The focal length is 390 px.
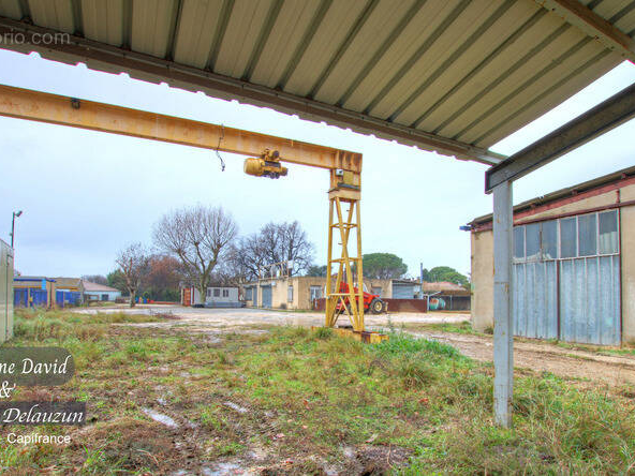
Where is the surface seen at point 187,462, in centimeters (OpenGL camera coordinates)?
(-94, -162, -281)

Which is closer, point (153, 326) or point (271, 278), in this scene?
point (153, 326)

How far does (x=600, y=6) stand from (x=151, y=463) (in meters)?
3.94

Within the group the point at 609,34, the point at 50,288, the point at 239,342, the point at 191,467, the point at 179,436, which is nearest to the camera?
the point at 609,34

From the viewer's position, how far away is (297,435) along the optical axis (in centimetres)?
332

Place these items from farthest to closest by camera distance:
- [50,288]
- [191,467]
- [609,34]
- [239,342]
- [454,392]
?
1. [50,288]
2. [239,342]
3. [454,392]
4. [191,467]
5. [609,34]

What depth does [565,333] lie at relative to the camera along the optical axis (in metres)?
11.3

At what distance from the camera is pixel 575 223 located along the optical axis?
11485 millimetres

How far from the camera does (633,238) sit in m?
9.98

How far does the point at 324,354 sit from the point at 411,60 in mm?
5895

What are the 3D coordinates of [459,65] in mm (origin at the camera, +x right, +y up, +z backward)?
(936, 1136, -2598)

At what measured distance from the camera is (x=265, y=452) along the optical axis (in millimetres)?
3006

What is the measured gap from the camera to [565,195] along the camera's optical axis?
1170 cm

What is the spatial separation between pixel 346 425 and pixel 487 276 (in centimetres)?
1211

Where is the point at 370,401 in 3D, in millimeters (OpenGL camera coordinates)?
(585, -1814, -4344)

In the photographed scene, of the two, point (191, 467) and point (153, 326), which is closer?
point (191, 467)

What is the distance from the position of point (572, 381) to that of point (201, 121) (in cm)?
819

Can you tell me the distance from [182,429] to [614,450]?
3294 millimetres

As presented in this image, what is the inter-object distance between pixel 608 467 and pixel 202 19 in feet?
11.6

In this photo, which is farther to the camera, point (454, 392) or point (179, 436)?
point (454, 392)

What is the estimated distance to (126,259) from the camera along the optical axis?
126 feet

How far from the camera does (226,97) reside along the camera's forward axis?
275 centimetres

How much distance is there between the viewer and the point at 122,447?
2.98 metres
